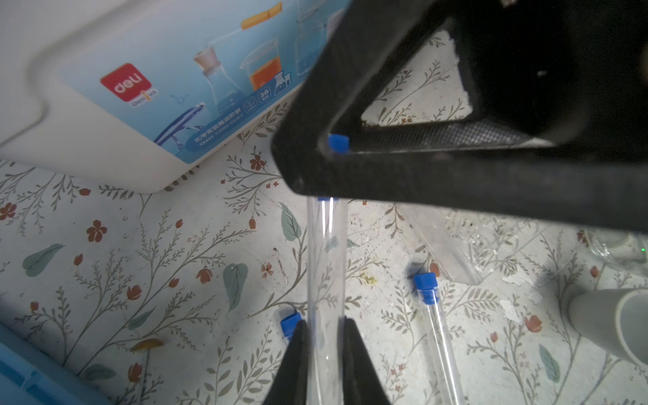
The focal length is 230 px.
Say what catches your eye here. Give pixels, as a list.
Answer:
- held test tube [326,266]

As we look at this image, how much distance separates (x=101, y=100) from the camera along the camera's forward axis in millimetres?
108

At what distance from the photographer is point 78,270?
182mm

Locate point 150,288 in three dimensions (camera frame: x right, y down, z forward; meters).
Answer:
(-0.138, 0.063, 0.179)

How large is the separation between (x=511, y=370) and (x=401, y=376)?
0.264ft

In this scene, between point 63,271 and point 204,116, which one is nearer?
point 204,116

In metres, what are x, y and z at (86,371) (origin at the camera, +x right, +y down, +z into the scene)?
(-0.175, 0.116, 0.167)

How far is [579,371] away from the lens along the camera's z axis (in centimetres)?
16.5

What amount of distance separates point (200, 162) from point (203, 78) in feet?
0.277

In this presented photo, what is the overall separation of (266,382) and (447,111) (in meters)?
0.260

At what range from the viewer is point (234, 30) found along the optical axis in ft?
0.415

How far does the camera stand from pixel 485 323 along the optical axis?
0.567 feet

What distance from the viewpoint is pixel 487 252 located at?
0.603 ft

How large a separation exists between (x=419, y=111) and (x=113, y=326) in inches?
11.93

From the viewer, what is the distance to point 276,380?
2.56 inches

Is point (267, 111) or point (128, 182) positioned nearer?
point (128, 182)

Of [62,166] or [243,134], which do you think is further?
[243,134]

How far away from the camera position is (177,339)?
171 millimetres
